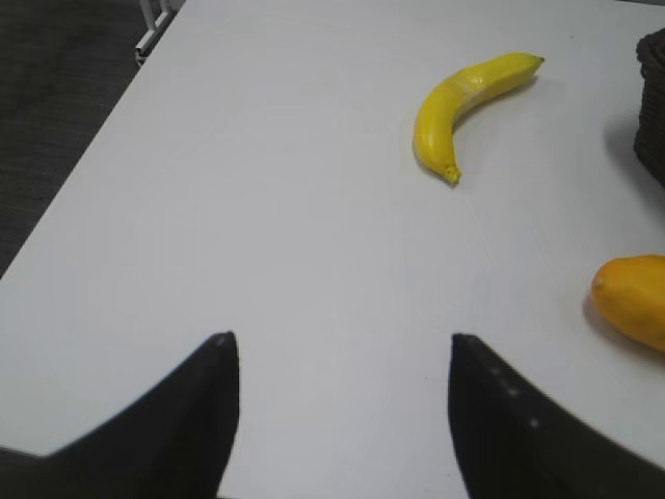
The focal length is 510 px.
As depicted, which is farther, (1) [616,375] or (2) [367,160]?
(2) [367,160]

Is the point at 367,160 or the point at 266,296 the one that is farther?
the point at 367,160

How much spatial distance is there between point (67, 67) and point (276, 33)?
5.234ft

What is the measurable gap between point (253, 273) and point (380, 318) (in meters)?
0.102

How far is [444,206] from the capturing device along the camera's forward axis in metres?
0.427

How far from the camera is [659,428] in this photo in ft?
1.038

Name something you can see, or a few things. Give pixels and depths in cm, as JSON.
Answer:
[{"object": "banana", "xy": [468, 100], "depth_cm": 46.6}, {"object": "mango", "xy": [633, 301], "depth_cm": 32.2}]

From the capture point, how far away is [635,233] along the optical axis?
407 mm

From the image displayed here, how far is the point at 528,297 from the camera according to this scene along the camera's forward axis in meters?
0.374

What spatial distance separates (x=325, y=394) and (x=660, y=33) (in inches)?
15.54

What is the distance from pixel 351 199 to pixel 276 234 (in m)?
0.072

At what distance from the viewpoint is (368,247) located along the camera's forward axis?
40.1 cm

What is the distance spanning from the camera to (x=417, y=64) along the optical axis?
0.548m

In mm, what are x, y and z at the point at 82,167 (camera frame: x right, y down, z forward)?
(-222, -57, 457)

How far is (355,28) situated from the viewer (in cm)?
58.9

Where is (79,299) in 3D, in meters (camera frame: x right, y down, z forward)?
(-0.185, 0.049, 0.377)

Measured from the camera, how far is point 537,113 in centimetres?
49.7

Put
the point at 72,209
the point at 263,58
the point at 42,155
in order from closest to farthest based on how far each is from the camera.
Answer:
the point at 72,209 < the point at 263,58 < the point at 42,155
